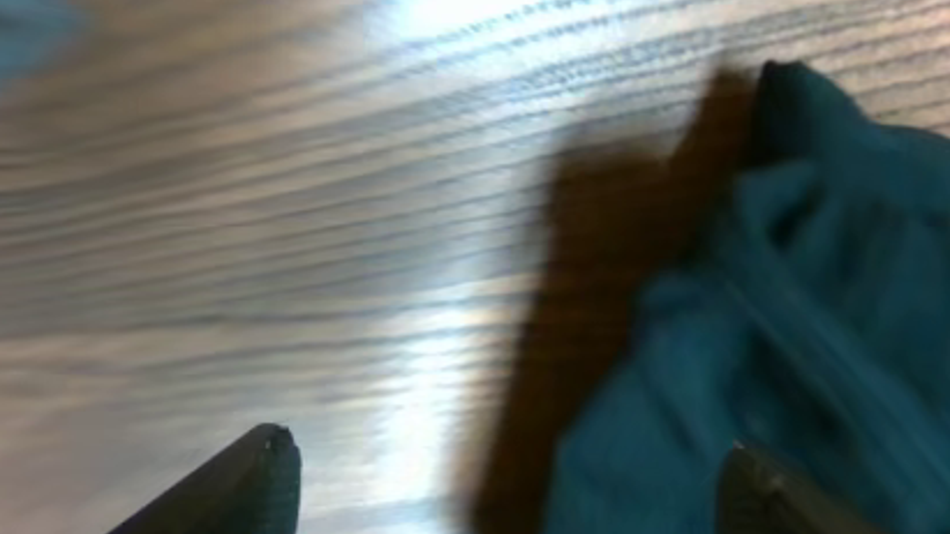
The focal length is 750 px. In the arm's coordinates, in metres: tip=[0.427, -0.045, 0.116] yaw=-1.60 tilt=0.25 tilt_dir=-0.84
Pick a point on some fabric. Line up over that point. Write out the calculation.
Fabric: at (923, 327)
Where the gripper would land: (431, 202)
Offset right in the image ≈ 0.112 m
Offset up in the image ≈ -0.019 m
Image right, in the arm's axes = (cos(yaw), sin(yaw)) = (cos(-1.60), sin(-1.60)) = (-0.029, -1.000)
Image up, in the arm's axes = (-sin(yaw), cos(yaw)) = (1.000, -0.029)
Move = offset right · image right + offset up · image up = 0.112 · (-0.029, -1.000) + (-0.019) · (1.000, -0.029) = (-0.022, -0.111) m
Target = tip + move = (0.427, -0.045) + (-0.022, -0.111) = (0.405, -0.156) m
Distance to move = √((-0.022)² + (-0.111)²) = 0.113 m
Lined up to begin with (within 0.02 m)? 0.113 ≥ 0.02, so no
